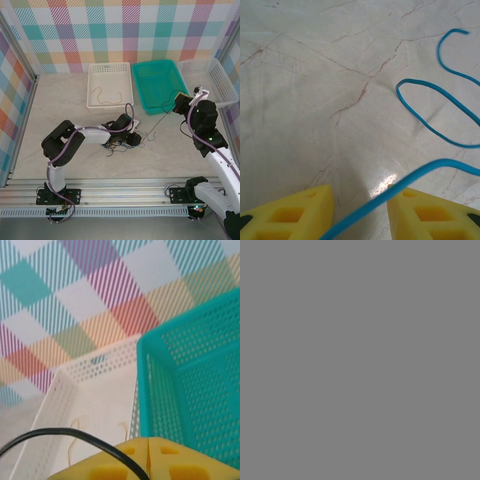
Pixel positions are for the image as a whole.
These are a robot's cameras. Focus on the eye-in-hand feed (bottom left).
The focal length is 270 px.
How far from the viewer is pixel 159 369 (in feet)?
1.743

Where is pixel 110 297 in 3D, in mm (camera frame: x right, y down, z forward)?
(-19, -132, 571)

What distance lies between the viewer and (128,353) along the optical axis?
2.125ft

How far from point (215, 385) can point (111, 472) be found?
45.1 cm

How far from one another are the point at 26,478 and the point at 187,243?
20.84 inches

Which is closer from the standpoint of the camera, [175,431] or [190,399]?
[175,431]

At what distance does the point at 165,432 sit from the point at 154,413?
3.3cm

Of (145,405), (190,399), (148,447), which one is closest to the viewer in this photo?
(148,447)

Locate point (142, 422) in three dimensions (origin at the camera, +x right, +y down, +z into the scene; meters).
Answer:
(0.033, 0.089, 0.389)

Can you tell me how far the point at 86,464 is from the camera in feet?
0.242

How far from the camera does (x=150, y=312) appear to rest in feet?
1.895

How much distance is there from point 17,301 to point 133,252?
11.54 inches

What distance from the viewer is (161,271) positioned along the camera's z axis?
509 mm

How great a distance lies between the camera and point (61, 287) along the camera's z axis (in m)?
0.575

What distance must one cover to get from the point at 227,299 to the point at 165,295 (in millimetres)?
124

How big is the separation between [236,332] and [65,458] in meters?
0.441

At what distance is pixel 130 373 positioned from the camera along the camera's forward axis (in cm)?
66.0

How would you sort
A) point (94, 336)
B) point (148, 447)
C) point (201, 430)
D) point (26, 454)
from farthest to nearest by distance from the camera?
point (94, 336) → point (26, 454) → point (201, 430) → point (148, 447)

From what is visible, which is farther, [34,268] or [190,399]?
[34,268]

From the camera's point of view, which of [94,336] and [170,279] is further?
[94,336]

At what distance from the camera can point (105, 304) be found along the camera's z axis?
58.4 cm

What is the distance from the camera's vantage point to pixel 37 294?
1.959 ft

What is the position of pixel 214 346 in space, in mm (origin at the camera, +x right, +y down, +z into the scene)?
(195, -28, 540)
